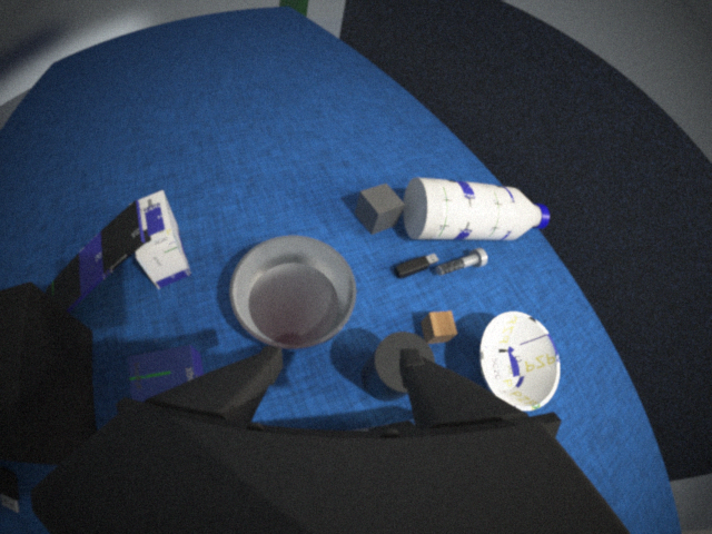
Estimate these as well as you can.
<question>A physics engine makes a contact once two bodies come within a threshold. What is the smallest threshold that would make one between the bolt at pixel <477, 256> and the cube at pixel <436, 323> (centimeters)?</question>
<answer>approx. 4 centimetres</answer>
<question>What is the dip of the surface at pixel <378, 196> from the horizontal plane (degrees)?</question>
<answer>approx. 0 degrees</answer>
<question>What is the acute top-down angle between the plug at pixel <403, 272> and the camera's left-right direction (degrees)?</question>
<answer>approx. 26 degrees</answer>
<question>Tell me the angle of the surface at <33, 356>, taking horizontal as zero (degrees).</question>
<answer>approx. 90 degrees</answer>
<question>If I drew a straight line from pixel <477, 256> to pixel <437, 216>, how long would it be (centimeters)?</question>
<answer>approx. 7 centimetres</answer>
